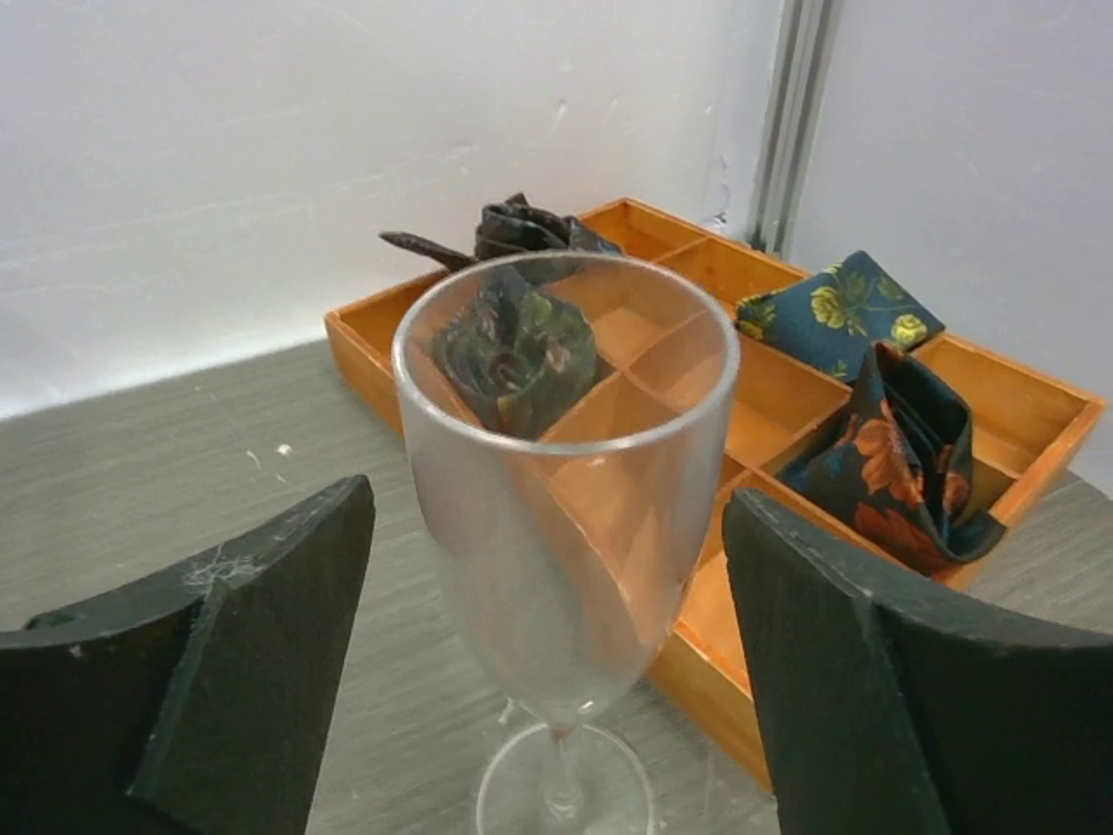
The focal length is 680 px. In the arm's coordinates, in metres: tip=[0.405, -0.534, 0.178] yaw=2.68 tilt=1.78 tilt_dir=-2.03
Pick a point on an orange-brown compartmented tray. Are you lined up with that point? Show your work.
Orange-brown compartmented tray: pixel (1033, 418)
Spot straight below the gripper: (548, 801)
Error right in the picture ≈ 0.259 m
Error up in the picture ≈ 0.179 m
Picture right, in the arm's axes = (cos(yaw), sin(yaw)) = (cos(2.68), sin(2.68)) = (-0.895, 0.445)
Picture up, in the arm's axes = (-sin(yaw), cos(yaw)) = (-0.445, -0.895)
Move = error right · picture right + error up · picture up = 0.259 · (-0.895, 0.445) + 0.179 · (-0.445, -0.895) = (-0.311, -0.045) m
Target = tip + move = (0.405, -0.534) + (-0.311, -0.045) = (0.094, -0.579) m
Length of the move = √((-0.311)² + (-0.045)²) = 0.314 m
Lined up (within 0.02 m)? 0.314 ≥ 0.02, so no
